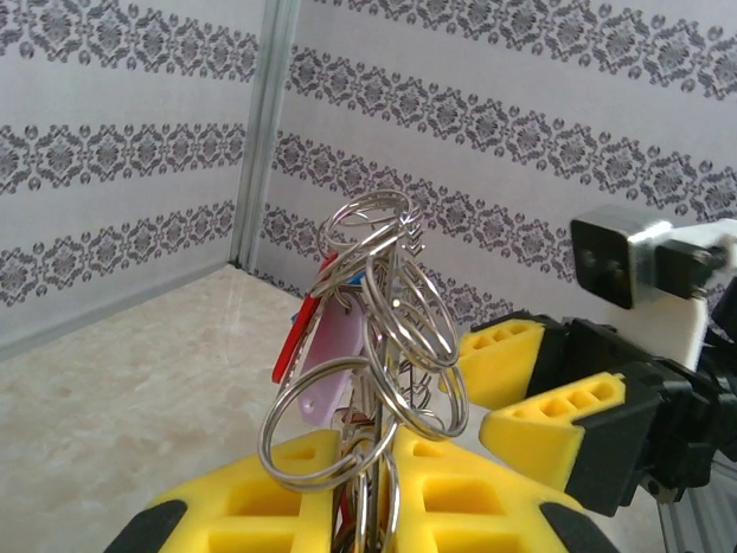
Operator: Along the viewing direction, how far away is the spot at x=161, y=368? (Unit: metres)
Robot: 0.543 m
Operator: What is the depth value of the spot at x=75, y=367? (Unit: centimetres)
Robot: 50.9 cm
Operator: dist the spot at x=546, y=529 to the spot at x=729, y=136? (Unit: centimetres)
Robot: 66.7 cm
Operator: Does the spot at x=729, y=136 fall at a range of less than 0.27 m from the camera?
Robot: No
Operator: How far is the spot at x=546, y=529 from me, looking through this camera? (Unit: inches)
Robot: 2.3 in
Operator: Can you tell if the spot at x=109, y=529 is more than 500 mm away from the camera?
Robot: No
